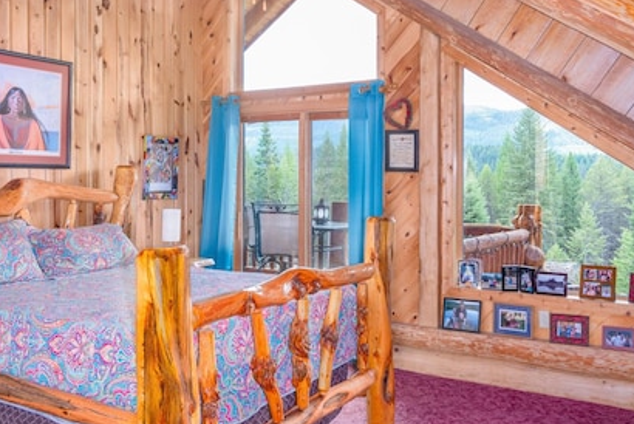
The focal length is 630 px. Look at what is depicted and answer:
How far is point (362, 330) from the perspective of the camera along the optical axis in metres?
3.47

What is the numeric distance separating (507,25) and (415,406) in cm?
241

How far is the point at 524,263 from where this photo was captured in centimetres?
453

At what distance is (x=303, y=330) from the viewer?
2.75m

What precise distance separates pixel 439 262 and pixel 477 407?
1110 mm

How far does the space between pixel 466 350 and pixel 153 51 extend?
139 inches

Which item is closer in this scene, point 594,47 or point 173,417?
point 173,417

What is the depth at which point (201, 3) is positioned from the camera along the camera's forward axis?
19.4ft

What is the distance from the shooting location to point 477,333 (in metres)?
4.55

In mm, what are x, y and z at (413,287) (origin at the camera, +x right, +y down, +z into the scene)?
(730, 563, 4826)

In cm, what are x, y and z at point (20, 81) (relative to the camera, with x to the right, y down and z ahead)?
(-206, -91, 436)

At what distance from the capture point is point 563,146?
168 inches

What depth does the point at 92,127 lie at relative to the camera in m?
4.92

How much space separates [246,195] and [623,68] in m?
3.37

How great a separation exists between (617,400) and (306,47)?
352cm

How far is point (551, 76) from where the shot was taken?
12.5ft

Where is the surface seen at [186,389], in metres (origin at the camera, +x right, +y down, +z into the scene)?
(-0.43, 0.58, 2.14)

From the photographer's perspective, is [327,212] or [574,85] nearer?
[574,85]

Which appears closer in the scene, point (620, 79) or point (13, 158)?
point (620, 79)

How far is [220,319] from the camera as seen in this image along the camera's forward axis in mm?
2388

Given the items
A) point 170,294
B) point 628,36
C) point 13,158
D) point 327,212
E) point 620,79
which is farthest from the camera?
point 327,212

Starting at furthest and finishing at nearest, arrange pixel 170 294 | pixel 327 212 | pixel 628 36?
1. pixel 327 212
2. pixel 628 36
3. pixel 170 294

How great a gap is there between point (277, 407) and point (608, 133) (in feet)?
8.73
